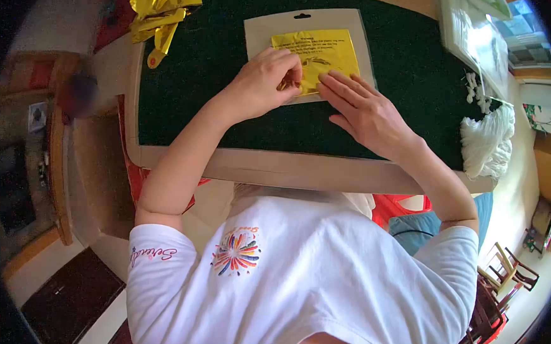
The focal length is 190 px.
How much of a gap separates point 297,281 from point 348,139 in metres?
0.208

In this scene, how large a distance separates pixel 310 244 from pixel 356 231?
0.227 feet

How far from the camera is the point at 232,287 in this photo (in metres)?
0.170

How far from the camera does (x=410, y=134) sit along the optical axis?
0.206 m

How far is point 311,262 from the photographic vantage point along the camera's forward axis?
0.208 metres

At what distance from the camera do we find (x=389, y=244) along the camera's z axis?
0.221 meters

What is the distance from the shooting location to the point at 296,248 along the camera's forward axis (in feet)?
0.729

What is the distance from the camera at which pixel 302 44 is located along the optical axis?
245 millimetres

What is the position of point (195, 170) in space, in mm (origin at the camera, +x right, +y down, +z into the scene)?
(-110, -2, 248)

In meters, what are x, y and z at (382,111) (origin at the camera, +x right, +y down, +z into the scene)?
(0.137, -0.078, 0.214)

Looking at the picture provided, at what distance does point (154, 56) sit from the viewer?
0.271 meters

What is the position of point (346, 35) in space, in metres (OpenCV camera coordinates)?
(0.109, -0.213, 0.230)

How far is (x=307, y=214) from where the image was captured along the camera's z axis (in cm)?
27.3

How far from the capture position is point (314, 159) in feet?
0.977
